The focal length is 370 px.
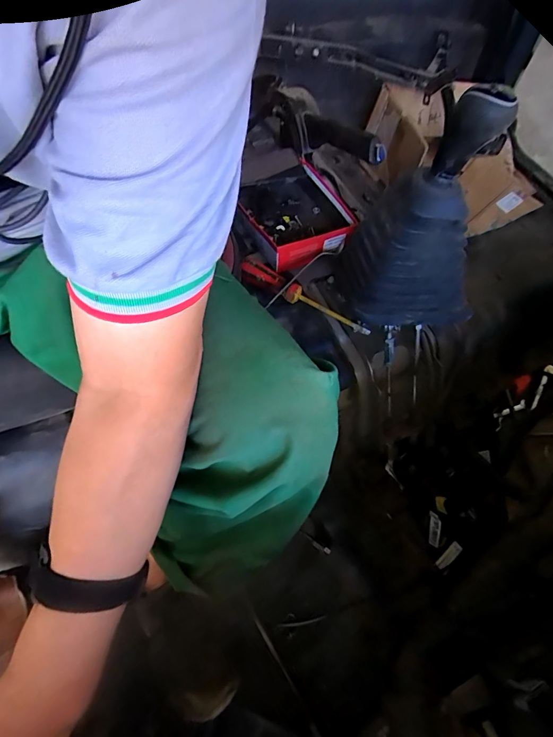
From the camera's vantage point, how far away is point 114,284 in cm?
18.0

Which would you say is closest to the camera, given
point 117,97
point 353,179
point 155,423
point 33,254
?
point 117,97

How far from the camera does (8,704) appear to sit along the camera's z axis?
23.6cm

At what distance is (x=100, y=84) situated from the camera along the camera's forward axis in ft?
0.476

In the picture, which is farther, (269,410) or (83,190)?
(269,410)

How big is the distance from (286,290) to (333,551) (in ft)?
1.385

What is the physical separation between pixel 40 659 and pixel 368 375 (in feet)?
1.448

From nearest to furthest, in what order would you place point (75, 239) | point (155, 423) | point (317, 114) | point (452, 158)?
point (75, 239) < point (155, 423) < point (452, 158) < point (317, 114)

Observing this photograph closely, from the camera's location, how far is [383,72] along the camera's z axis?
0.771m

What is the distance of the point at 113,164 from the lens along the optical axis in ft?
0.525

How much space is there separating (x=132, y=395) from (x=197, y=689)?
17.12 inches

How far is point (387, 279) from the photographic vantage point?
450 millimetres

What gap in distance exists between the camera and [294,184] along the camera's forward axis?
2.083 ft

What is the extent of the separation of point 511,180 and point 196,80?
3.266ft

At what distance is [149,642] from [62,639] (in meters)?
0.320

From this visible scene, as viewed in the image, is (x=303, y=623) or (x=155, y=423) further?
(x=303, y=623)

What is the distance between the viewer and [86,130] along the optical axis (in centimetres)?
15.6

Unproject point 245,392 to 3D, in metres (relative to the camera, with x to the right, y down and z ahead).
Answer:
(-0.020, 0.015, 0.238)

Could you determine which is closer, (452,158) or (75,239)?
(75,239)

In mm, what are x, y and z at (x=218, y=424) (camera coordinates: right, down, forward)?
(-38, 37, 244)

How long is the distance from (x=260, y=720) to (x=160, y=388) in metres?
0.516

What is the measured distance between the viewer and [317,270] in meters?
0.585

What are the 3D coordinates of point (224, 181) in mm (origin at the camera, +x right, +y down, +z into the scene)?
(-27, -97, 193)
